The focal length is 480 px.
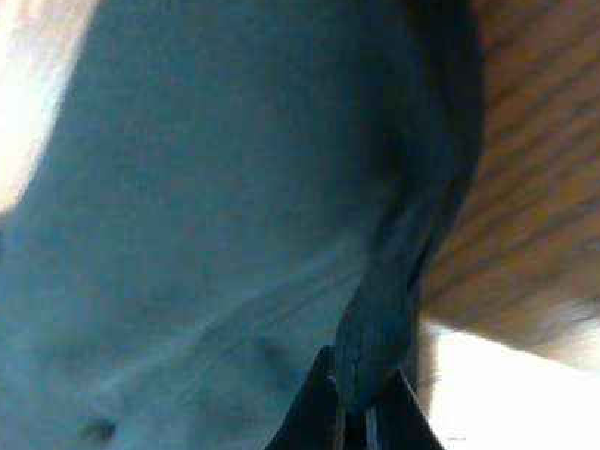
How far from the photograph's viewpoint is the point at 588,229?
78 millimetres

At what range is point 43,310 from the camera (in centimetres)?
20.9

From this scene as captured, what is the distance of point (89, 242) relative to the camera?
17.3 centimetres

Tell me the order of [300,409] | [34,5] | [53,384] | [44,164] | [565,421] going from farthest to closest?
1. [53,384]
2. [44,164]
3. [34,5]
4. [565,421]
5. [300,409]

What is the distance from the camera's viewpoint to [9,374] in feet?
0.83

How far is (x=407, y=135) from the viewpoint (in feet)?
0.30

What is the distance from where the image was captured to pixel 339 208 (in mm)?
107

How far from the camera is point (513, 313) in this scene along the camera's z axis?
9.1cm

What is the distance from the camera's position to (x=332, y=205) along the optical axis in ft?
0.35

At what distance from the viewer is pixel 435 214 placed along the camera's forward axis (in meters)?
0.10

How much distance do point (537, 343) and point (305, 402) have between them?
0.161 feet

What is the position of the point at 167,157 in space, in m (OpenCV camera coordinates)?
(-0.036, -0.019, 0.136)

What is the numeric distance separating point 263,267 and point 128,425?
117 mm

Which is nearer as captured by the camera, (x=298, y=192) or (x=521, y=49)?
(x=521, y=49)

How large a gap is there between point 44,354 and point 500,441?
19.5 centimetres

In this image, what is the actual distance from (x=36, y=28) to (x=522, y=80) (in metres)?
0.15

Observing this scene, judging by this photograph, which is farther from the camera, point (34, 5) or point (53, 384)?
point (53, 384)

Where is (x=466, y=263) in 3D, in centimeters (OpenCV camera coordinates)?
(3.4, 0.8, 9.4)

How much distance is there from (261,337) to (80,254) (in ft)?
0.27

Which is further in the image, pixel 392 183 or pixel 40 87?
pixel 40 87

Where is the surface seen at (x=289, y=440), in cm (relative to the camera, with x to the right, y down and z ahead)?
(-0.1, 2.7, 6.2)

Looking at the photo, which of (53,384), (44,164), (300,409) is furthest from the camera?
(53,384)
